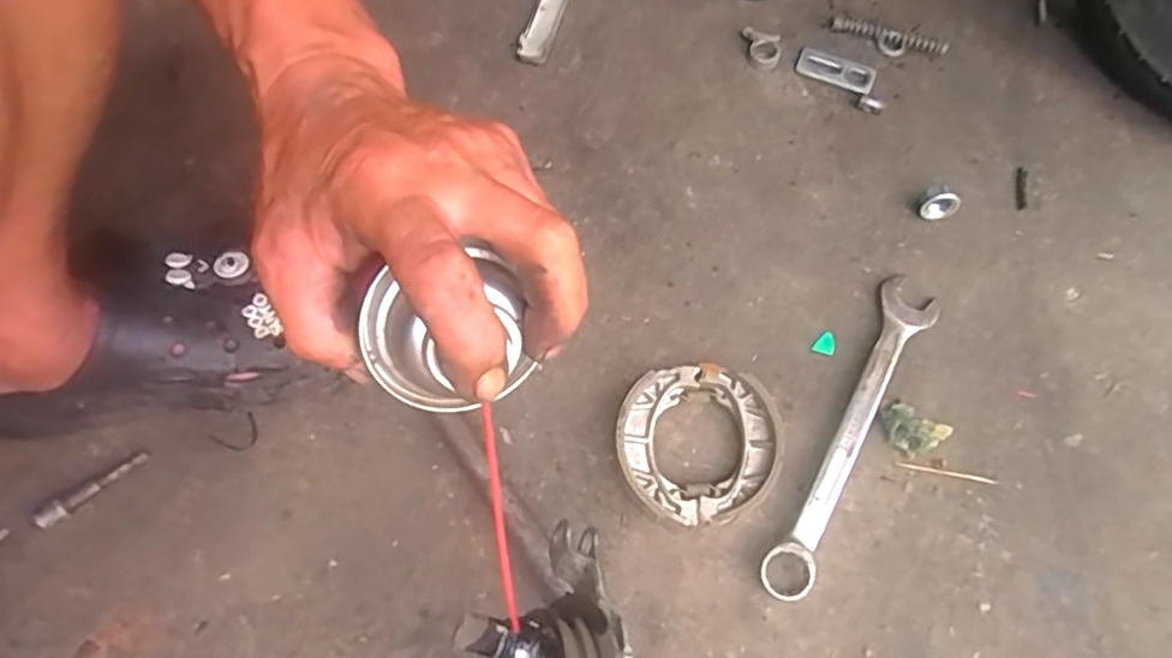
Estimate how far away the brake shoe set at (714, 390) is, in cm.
45.3
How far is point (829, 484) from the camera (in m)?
0.456
